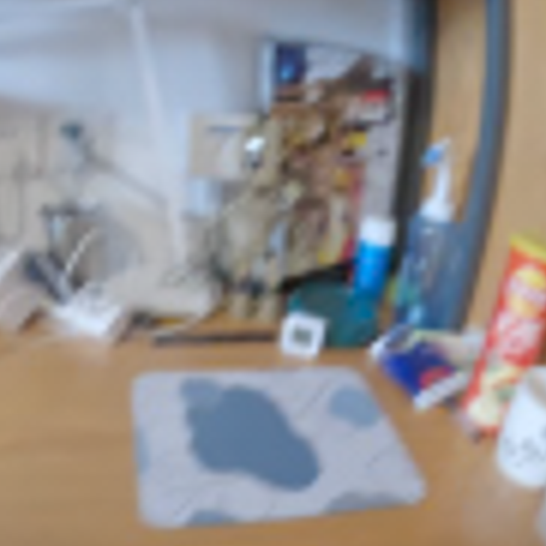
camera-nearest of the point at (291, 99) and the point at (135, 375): the point at (135, 375)
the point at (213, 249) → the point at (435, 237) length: 36.1 cm
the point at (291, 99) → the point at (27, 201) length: 44.3 cm
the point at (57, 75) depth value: 72.2 cm
